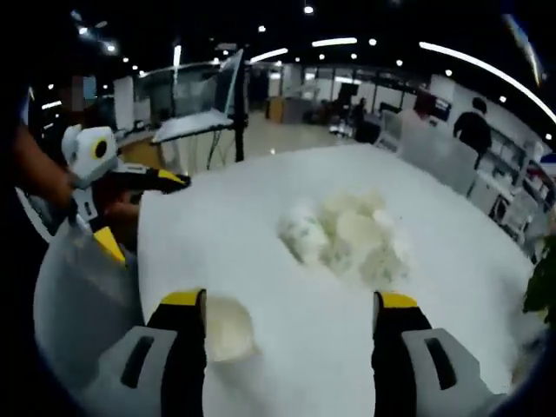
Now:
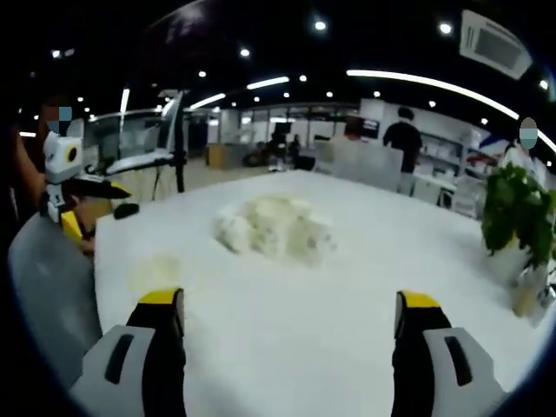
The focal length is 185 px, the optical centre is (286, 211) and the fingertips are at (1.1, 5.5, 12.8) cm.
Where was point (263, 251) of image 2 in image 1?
[333, 266]
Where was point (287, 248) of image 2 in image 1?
[360, 266]
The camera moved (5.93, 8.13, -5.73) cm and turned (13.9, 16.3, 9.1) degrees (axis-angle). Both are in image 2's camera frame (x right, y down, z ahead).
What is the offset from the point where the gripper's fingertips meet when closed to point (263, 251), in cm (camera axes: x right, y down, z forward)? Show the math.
Match in image 1: (333, 266)
Lens distortion: small
Without the rotation = (333, 266) rotated by (-13.9, -16.3, -9.1) degrees = (294, 312)
Disparity in y = 312 − 251 = 61 px
Pixels from centre = 312 − 211 = 101 px
Depth = (focal length × move down − pixels from centre × move ahead) / disparity = (185 × 8.13 − 101 × (-5.73)) / 61 = (1504.05 − (-578.73)) / 61 = 2082.78 / 61 = 34.1 cm
Right of the camera ≈ -4.3 cm
Down from the camera ≈ 7.7 cm
Offset = (right, down, depth) − fingertips = (-4.3, 7.7, 34.1) − (1.1, 5.5, 12.8) = (-5.4, 2.2, 21.3) cm
Would the fingertips close on that exact spot? no
